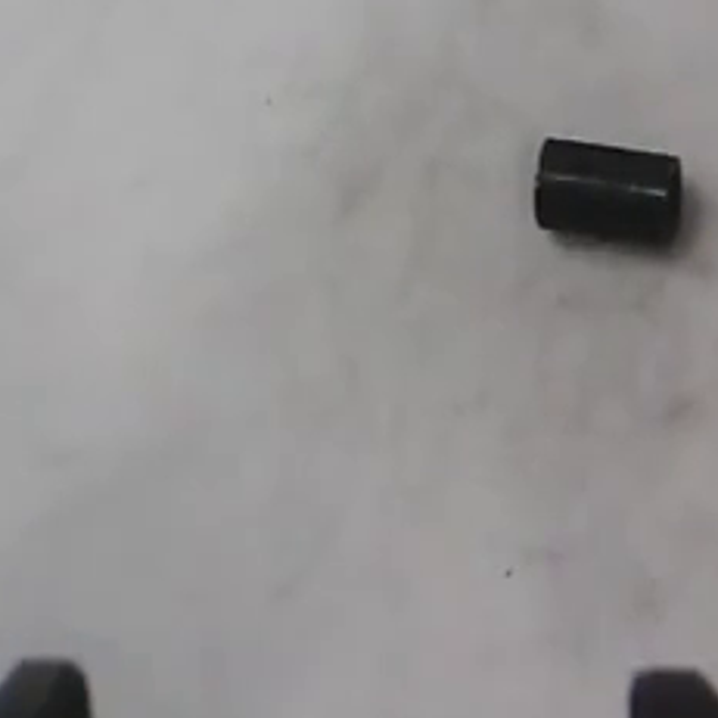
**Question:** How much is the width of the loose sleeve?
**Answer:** Approx. 2.0 centimetres

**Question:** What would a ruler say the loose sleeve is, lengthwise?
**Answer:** Approx. 3.0 centimetres

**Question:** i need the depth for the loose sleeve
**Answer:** Approx. 31.4 centimetres

